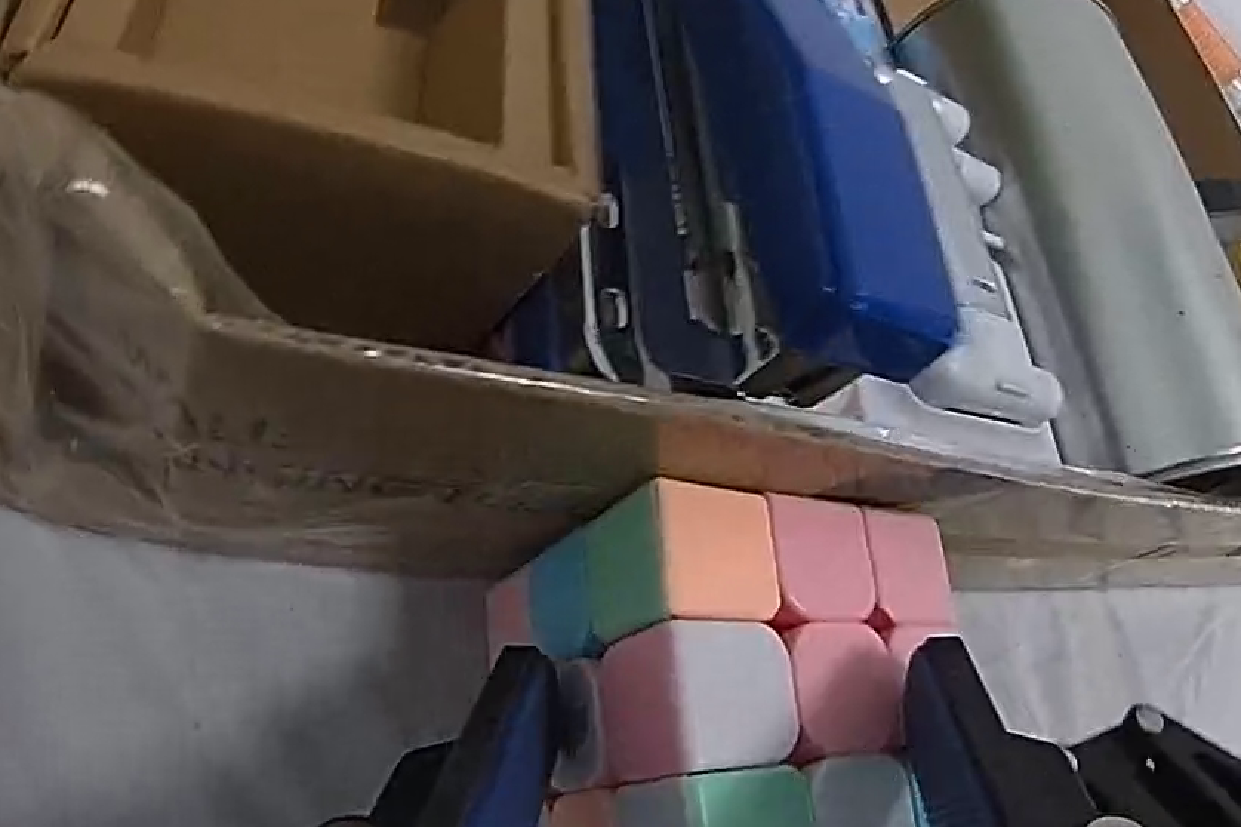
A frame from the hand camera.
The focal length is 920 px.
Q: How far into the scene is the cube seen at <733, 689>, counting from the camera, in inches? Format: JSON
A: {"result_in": 4.4}
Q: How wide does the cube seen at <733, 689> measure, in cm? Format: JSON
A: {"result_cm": 2.6}
